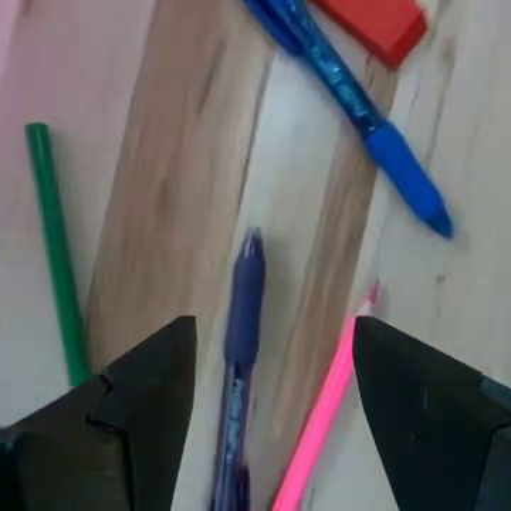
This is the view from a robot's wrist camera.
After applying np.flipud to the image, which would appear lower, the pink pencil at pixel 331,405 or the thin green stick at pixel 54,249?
the thin green stick
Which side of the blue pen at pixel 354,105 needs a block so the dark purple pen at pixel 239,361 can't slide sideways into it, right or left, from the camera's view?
left
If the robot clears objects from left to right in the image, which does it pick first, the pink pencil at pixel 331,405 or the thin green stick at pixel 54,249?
the thin green stick
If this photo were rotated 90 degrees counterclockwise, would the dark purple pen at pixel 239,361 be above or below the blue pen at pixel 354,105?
below
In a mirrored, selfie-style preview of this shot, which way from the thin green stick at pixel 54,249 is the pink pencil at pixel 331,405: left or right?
left
